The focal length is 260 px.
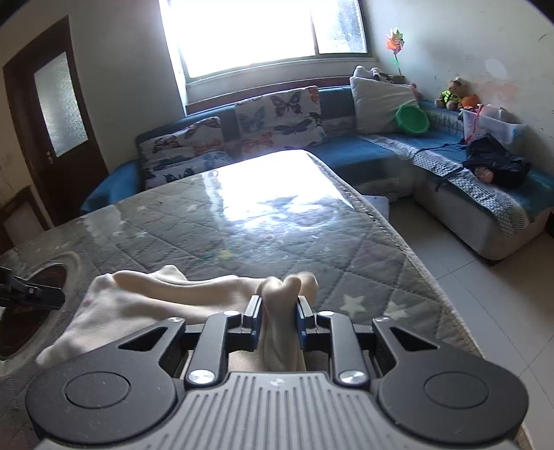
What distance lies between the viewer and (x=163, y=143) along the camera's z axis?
61.59 inches

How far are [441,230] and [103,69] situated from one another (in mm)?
2589

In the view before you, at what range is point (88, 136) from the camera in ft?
5.15

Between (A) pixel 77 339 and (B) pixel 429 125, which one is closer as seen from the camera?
(A) pixel 77 339

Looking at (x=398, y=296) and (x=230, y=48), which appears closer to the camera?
(x=398, y=296)

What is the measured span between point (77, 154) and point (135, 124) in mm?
753

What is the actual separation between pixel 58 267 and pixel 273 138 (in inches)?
60.60

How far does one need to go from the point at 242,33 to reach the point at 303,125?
4.681ft

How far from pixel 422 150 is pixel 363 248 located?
1413mm

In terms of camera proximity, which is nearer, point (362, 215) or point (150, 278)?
point (150, 278)

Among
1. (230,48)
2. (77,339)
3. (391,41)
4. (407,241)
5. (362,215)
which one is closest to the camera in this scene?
(77,339)

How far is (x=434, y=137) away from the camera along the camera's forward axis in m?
1.44

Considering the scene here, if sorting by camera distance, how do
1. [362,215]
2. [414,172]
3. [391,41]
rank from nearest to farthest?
[362,215], [414,172], [391,41]

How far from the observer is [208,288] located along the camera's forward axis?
0.642 ft

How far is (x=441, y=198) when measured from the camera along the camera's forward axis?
1.18 metres

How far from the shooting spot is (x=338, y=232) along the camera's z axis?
293mm

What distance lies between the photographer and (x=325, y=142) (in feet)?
5.53

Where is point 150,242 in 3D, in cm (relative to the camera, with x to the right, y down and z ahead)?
(-19.0, 0.4, 35.8)

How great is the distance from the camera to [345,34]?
82.91 inches

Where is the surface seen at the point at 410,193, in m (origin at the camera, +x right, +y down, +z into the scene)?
(0.844, -0.294, 1.458)

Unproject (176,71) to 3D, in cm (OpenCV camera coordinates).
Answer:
(-78.1, -130.8, 158.6)

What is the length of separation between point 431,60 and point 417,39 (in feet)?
0.83

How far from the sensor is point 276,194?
40.4 cm
